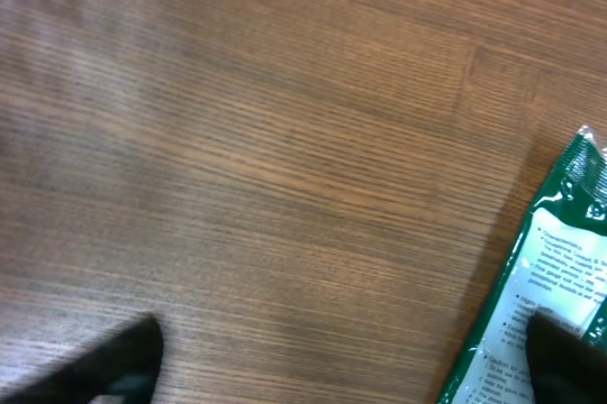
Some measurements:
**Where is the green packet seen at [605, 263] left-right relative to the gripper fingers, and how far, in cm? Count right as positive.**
13.1

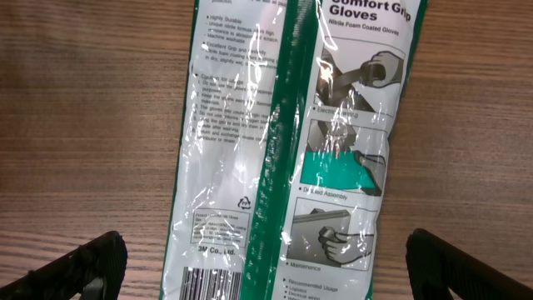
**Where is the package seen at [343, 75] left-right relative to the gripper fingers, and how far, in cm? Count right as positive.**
4.4

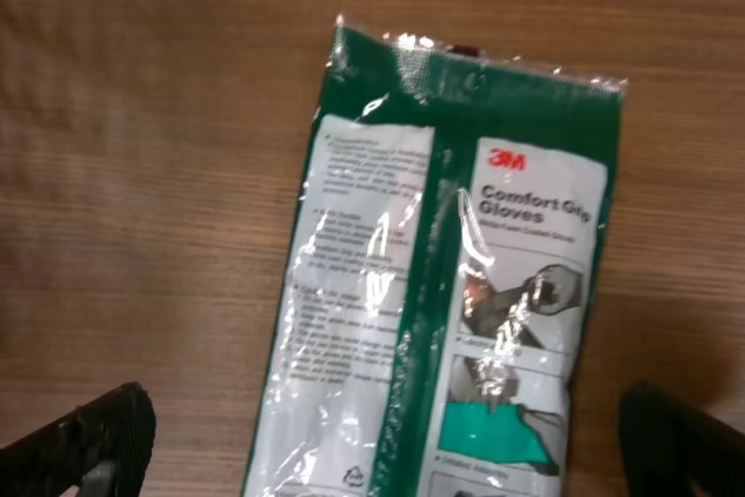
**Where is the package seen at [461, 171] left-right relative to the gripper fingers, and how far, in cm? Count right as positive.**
3.2

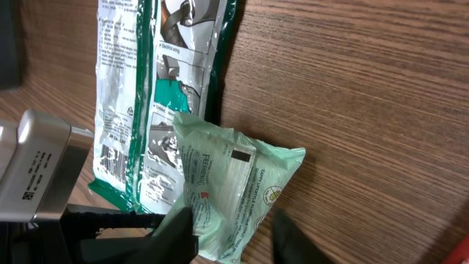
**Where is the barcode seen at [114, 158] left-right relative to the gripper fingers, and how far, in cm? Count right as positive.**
-11.6

